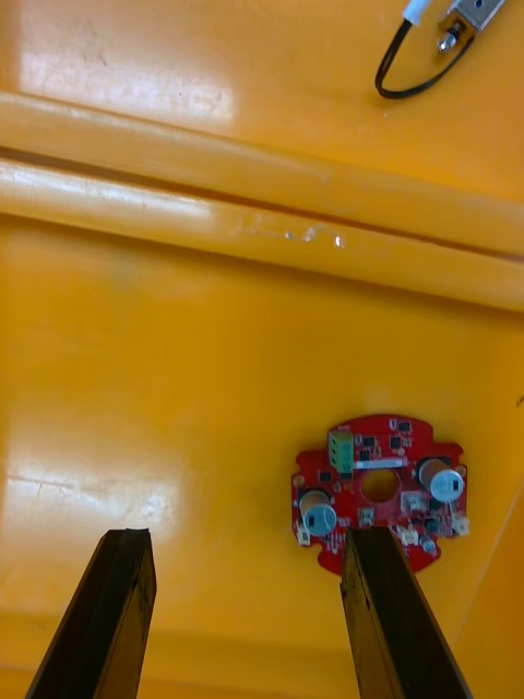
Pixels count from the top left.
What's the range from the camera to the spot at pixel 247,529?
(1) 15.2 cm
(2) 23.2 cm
(2)
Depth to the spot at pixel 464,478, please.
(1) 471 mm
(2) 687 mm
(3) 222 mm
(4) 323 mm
(3)
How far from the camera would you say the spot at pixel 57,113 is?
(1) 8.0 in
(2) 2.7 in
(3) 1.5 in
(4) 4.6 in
(4)
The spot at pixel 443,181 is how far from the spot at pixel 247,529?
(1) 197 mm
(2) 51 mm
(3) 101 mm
(1)
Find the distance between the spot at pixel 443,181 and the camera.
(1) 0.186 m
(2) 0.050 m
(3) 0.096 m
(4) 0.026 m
(1)
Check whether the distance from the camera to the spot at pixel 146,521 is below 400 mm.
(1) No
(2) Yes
(2)
